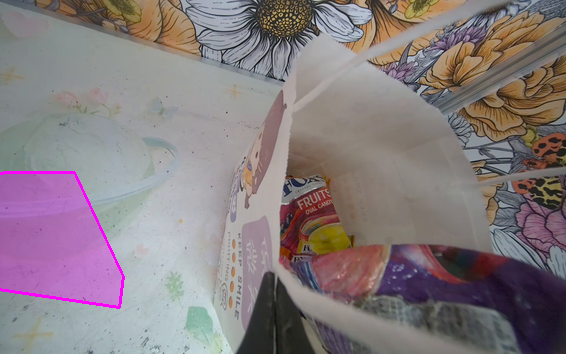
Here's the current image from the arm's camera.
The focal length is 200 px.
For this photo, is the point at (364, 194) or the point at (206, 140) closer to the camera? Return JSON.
{"estimate": "point at (364, 194)"}

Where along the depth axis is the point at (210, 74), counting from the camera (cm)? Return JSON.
{"estimate_cm": 41.9}

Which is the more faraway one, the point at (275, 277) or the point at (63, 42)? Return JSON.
{"estimate": "point at (63, 42)"}

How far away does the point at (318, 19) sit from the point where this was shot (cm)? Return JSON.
{"estimate_cm": 38.4}

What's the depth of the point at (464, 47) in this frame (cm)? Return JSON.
{"estimate_cm": 45.5}

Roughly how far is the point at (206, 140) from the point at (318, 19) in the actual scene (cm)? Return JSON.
{"estimate_cm": 30.6}

